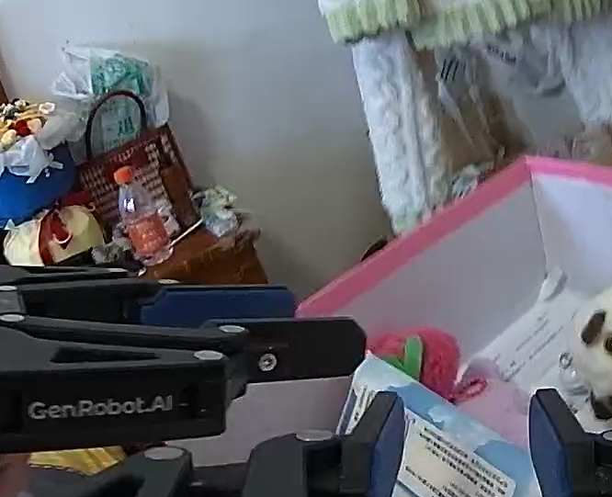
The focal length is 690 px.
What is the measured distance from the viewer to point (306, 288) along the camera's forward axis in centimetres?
164.5

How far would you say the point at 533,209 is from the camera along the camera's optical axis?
1.378ft

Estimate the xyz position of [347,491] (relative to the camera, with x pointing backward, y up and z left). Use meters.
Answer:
(-0.101, -0.037, -0.005)

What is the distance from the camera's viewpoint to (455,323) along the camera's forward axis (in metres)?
0.401

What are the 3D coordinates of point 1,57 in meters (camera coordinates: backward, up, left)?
(-1.214, 0.362, 0.611)

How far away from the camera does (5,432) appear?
13.0 cm

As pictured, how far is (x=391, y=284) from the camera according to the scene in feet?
1.209

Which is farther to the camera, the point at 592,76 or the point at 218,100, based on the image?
the point at 218,100

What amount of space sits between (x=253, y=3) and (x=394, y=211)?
63.5 centimetres

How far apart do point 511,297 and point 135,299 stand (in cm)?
27.6

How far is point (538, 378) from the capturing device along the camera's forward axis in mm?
380

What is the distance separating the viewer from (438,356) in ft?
1.086

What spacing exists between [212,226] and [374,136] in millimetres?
333

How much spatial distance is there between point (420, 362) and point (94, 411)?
216mm

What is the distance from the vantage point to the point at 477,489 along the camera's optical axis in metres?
0.258

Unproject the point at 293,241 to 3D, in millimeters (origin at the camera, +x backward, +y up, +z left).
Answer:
(-1597, 17, 29)

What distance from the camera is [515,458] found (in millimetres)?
252

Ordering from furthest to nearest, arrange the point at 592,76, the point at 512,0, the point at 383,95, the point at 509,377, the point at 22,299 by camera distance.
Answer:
1. the point at 592,76
2. the point at 383,95
3. the point at 512,0
4. the point at 509,377
5. the point at 22,299

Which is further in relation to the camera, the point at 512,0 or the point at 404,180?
the point at 404,180

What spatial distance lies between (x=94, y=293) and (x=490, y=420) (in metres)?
0.200

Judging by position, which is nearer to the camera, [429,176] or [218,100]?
[429,176]

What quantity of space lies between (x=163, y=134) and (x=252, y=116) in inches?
9.96

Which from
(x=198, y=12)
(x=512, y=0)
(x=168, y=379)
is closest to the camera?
(x=168, y=379)
